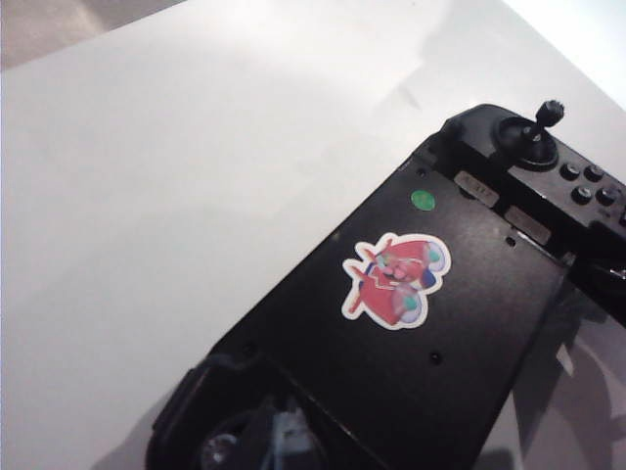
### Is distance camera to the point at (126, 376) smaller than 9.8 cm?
No.

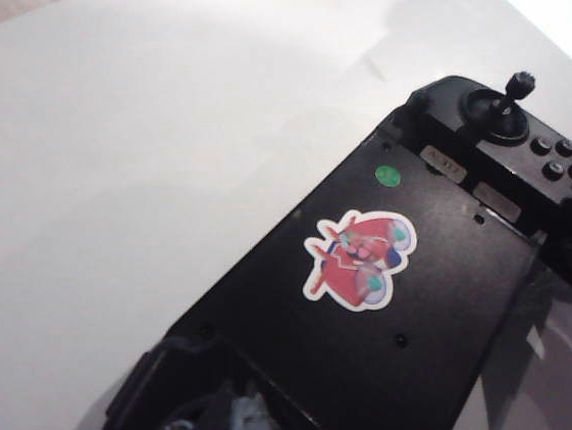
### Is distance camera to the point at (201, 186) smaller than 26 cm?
Yes.

